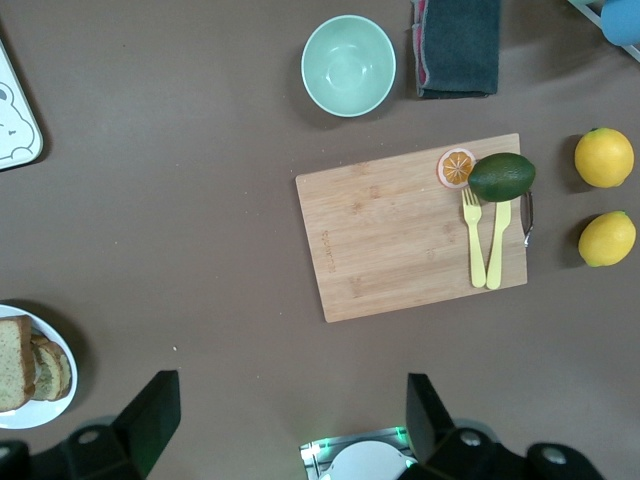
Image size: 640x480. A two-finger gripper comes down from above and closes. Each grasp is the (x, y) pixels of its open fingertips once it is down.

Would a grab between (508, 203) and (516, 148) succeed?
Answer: Yes

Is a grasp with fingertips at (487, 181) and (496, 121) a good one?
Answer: No

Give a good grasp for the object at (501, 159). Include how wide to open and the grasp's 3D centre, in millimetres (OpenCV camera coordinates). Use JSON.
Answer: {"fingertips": [[494, 207], [501, 145]], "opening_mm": 87, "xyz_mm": [246, -91, 540]}

